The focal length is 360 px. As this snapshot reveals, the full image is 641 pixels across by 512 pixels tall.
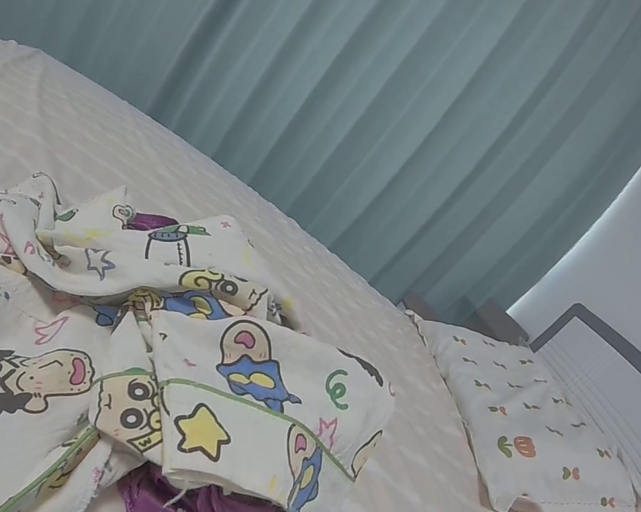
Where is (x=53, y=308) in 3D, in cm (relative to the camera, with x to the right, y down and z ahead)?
(-15.1, 2.5, 16.5)

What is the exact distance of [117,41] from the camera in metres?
1.209

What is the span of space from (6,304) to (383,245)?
1.428 m

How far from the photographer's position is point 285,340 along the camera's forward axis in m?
0.189

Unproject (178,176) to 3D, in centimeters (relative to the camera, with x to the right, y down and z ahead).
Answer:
(-27.0, -16.6, 68.2)

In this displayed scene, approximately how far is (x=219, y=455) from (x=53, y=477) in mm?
69

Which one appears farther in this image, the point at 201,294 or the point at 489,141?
the point at 489,141

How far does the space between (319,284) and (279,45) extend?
3.341 ft

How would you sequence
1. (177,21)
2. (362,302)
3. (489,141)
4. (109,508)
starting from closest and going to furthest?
1. (109,508)
2. (362,302)
3. (177,21)
4. (489,141)

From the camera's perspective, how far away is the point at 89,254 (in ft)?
0.543

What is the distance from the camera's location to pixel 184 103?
52.30 inches

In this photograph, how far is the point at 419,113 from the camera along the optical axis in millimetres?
1370

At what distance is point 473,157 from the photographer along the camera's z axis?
55.53 inches

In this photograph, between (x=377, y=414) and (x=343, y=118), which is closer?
(x=377, y=414)

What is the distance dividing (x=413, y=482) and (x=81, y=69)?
171.0 cm

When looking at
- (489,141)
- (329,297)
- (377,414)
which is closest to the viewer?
(377,414)

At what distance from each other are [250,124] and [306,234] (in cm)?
56.6

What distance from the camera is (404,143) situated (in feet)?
4.588

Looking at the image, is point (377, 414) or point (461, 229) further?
point (461, 229)

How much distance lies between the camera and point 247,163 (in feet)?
4.596

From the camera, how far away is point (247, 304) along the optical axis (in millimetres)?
184

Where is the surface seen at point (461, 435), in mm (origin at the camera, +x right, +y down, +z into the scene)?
(291, 320, 647)

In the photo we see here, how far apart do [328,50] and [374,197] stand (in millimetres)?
565
